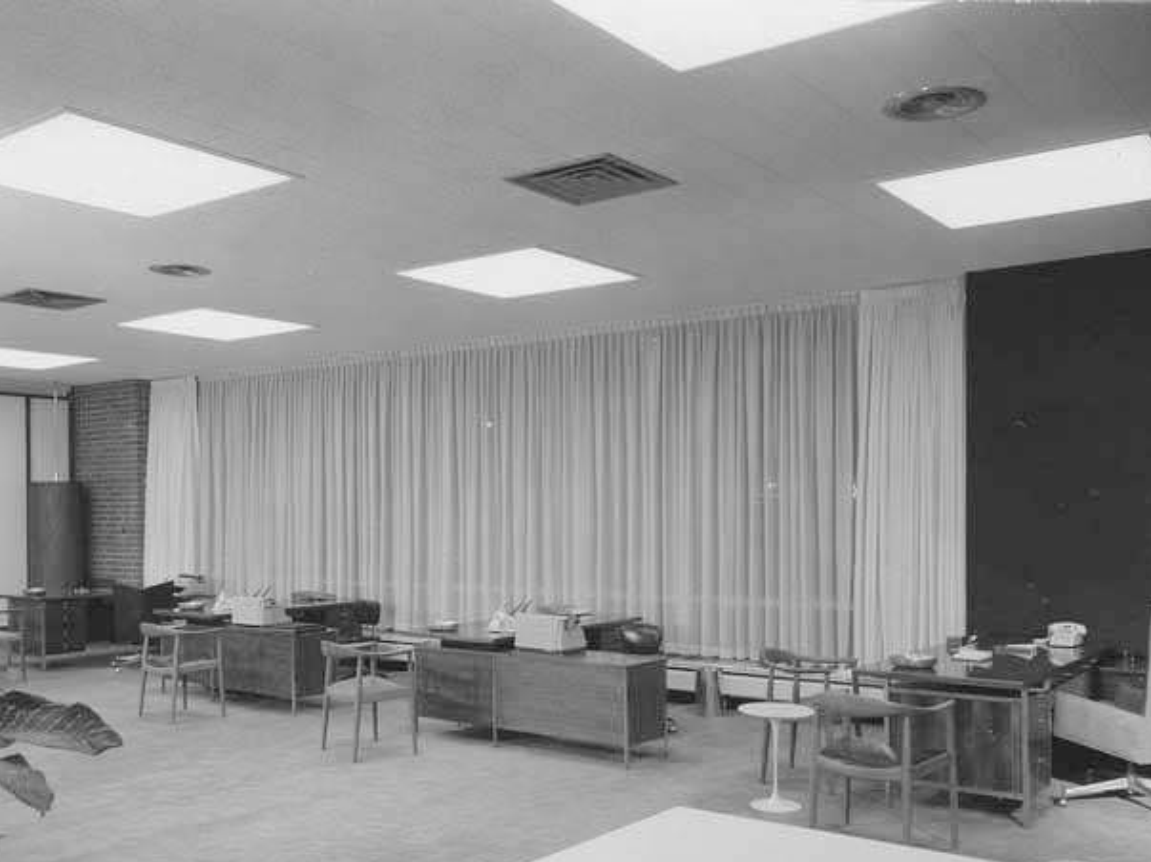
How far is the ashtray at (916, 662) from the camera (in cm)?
581.4
